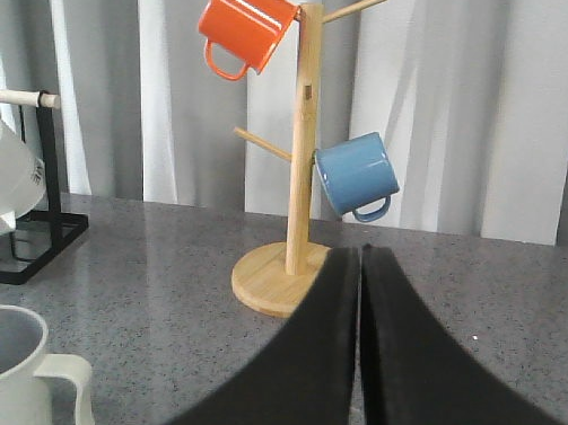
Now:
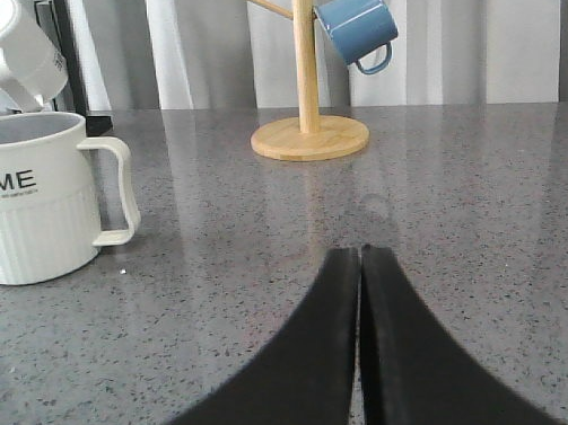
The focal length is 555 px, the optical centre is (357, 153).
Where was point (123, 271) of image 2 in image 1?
out of view
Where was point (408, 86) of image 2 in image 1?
[403, 209]
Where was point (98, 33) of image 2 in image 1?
[87, 117]
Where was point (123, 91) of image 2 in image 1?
[106, 175]
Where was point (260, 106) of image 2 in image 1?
[247, 210]
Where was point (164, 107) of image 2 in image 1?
[147, 199]
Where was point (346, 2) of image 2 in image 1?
[348, 153]
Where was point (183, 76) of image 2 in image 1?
[170, 171]
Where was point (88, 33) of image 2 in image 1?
[76, 117]
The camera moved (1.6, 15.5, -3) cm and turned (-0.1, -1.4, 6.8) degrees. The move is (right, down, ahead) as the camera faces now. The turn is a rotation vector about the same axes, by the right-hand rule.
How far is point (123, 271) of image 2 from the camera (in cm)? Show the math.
Same point in image 1: out of view, so can't triangulate
Depth ≈ 38.0 cm
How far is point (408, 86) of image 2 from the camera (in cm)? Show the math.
Same point in image 1: (403, 209)
Lens distortion: small
With the camera's turn undone = (403, 209) rotated by (0.1, 1.4, -6.8) degrees = (423, 202)
Disparity in y = 202 − 86 = 116 px
Pixels from centre = 202 − 153 = 49 px
Depth = (focal length × move down − pixels from centre × move ahead) / disparity = (555 × 15.5 − 49 × (-3)) / 116 = (8602.5 − (-147)) / 116 = 8749.5 / 116 = 75.4 cm
